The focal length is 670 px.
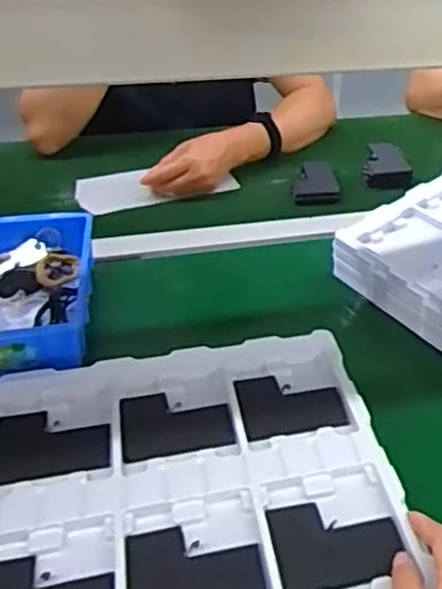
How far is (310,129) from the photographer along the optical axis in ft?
3.404

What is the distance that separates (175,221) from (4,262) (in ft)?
0.768

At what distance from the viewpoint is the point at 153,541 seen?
52.4cm

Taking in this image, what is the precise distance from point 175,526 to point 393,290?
0.323 m

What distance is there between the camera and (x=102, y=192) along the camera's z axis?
0.949m

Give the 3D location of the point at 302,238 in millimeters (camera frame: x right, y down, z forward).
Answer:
(105, -73, 849)

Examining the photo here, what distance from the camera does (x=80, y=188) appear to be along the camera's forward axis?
37.40 inches

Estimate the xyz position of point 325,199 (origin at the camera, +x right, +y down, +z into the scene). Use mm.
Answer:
(145, -132, 909)

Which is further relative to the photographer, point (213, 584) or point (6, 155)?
point (6, 155)

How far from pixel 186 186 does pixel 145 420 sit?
15.90 inches

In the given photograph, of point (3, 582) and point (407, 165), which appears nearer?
point (3, 582)

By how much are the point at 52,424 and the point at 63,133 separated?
1.778 ft

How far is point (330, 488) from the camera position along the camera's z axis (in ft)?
1.796

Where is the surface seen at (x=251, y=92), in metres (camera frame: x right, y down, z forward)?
(0.053, -0.362, 1.154)

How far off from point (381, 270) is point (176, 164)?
1.112ft

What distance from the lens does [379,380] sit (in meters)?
0.651

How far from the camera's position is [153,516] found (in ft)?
1.762

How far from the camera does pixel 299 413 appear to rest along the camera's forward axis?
0.606m

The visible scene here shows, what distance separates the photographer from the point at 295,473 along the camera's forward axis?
0.556 metres

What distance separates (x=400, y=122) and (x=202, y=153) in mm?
427
